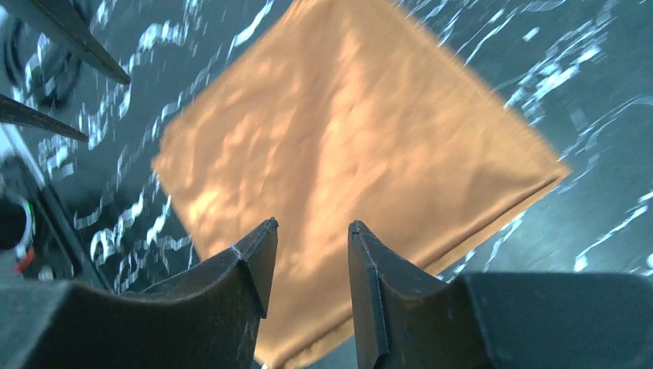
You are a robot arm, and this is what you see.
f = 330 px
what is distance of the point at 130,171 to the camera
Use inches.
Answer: 13.4 inches
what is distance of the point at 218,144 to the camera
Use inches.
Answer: 11.9 inches
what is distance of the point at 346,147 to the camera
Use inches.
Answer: 10.2 inches
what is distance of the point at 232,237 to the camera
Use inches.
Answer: 11.3 inches
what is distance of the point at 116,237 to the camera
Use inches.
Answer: 13.3 inches
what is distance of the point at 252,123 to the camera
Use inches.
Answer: 11.5 inches
